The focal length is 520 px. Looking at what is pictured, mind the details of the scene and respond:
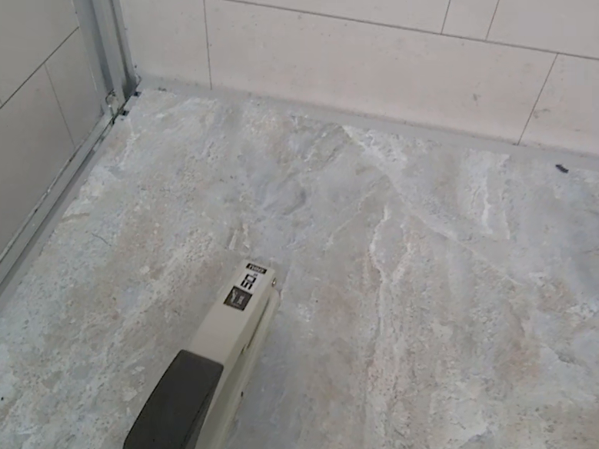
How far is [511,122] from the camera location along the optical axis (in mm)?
475

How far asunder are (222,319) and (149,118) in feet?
0.795

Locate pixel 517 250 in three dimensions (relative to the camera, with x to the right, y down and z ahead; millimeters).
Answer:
(160, 19, 379)

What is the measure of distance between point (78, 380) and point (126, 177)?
163 millimetres

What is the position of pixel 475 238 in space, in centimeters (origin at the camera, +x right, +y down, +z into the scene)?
(13.1, 1.1, 38.5)

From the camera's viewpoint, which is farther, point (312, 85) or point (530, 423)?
point (312, 85)

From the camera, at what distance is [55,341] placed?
31.9cm

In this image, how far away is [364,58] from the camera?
466 mm

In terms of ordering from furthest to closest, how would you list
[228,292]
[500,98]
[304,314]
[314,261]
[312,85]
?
1. [312,85]
2. [500,98]
3. [314,261]
4. [304,314]
5. [228,292]

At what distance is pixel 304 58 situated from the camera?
0.478 m

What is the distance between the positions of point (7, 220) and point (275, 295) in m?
0.224

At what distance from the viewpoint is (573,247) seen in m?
0.385

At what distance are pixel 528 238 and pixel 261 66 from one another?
0.277 meters

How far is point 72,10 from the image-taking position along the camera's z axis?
43.7 cm

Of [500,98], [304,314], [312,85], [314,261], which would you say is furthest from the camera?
[312,85]

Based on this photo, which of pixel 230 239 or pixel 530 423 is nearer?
pixel 530 423

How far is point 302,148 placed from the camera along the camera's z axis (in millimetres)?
441

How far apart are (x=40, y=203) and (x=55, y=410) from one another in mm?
192

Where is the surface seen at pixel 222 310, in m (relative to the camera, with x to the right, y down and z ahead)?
(-0.043, 0.046, 0.286)

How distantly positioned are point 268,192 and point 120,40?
22.0cm

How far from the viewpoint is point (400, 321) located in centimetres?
33.6

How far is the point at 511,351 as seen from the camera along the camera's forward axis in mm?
325
